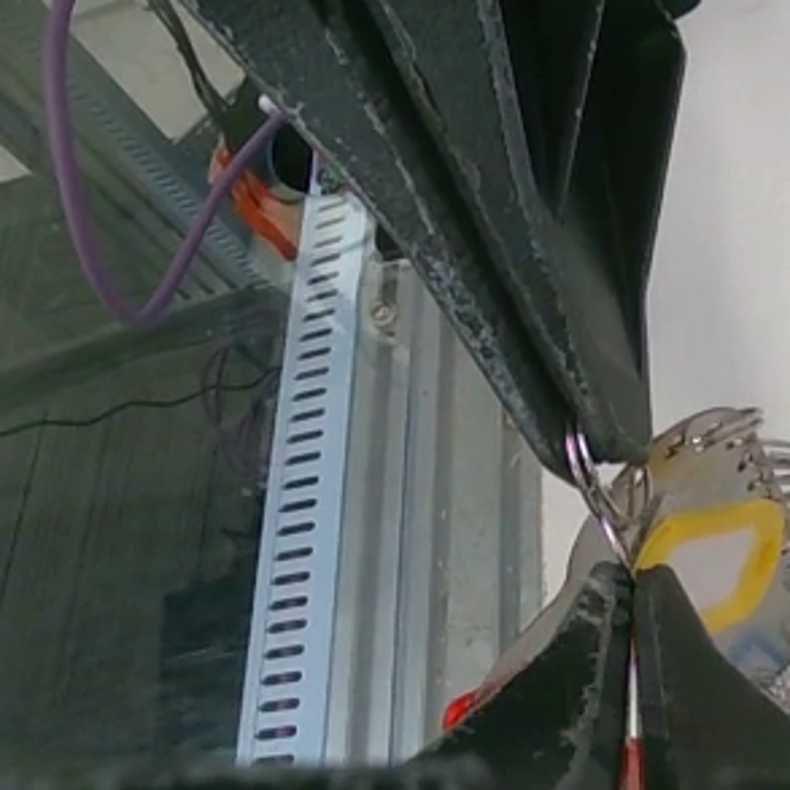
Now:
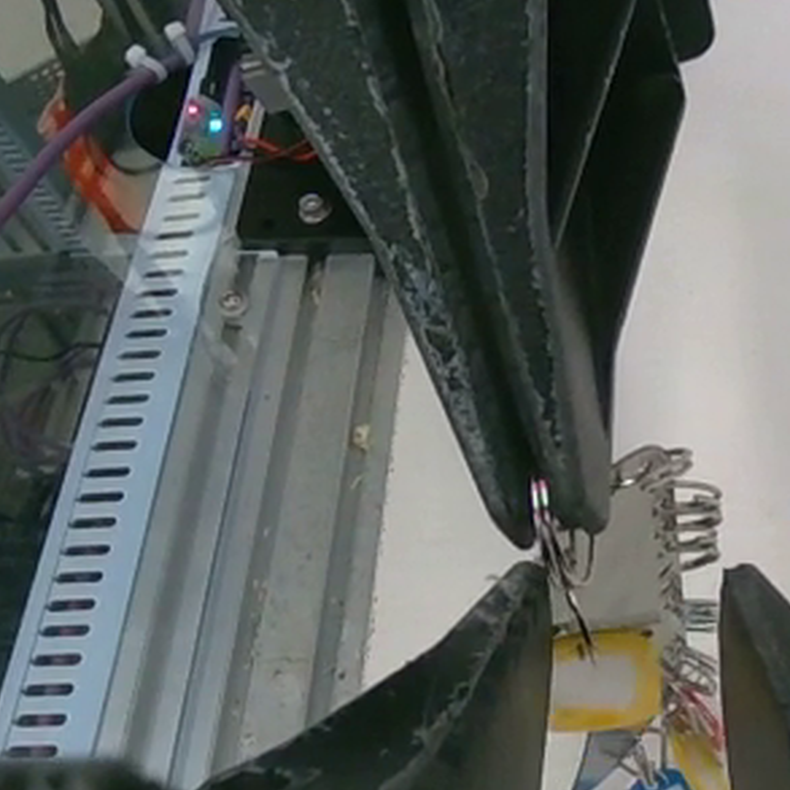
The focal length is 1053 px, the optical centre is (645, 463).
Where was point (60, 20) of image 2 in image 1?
[205, 79]
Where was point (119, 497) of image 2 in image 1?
[314, 503]
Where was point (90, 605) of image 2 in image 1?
[304, 601]
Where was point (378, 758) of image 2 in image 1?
on the gripper
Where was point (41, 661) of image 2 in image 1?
[273, 655]
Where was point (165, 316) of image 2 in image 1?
[328, 335]
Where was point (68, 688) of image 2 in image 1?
[298, 675]
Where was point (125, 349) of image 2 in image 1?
[299, 370]
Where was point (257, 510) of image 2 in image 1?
[431, 498]
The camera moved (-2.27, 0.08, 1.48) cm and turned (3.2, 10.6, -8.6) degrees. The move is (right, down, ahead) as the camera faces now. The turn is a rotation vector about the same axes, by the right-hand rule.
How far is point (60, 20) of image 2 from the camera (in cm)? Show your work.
Same point in image 1: (205, 79)
Lens distortion: too large to triangulate
Depth by eye ≈ 74.0 cm
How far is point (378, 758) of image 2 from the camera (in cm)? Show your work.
Same point in image 1: it moves with the camera, so can't triangulate
Depth by eye ≈ 8.0 cm
